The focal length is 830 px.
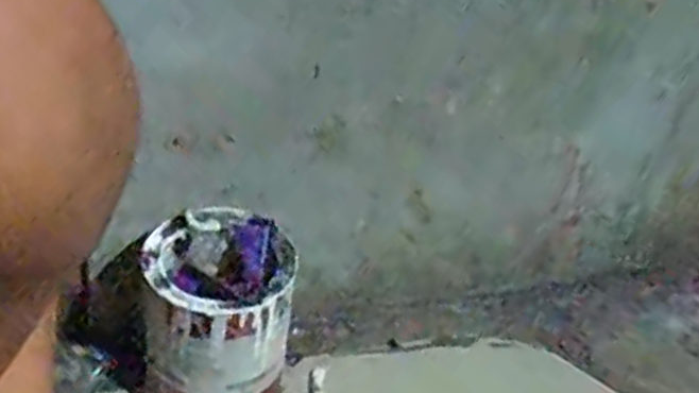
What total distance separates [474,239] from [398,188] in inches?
3.73

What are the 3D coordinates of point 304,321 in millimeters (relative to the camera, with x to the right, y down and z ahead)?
(-41, 111, 751)

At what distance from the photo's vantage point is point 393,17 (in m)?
0.611

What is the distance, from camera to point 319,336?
2.481 feet

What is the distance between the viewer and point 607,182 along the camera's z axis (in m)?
0.773

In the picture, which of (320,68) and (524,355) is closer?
(320,68)

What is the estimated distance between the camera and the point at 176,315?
563 mm

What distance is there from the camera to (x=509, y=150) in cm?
73.0

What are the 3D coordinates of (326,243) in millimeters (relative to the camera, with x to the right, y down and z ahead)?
(-20, 40, 711)

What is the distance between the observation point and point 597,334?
781 mm

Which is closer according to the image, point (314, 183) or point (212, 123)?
point (212, 123)

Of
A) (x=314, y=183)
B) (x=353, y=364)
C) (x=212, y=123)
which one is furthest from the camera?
(x=353, y=364)

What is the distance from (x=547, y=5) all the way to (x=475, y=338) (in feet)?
0.994

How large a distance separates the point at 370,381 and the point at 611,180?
286 millimetres

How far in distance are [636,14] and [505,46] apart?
130 millimetres

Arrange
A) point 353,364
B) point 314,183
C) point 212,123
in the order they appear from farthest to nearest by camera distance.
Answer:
1. point 353,364
2. point 314,183
3. point 212,123

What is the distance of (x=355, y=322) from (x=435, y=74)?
0.238m

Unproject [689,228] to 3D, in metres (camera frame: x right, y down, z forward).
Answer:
(0.319, 0.030, 0.800)

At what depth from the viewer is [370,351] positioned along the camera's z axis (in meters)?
0.754

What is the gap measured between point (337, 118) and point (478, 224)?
0.179 m

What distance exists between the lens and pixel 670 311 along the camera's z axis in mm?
810

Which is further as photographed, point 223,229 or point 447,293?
point 447,293

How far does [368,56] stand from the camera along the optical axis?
62.3cm
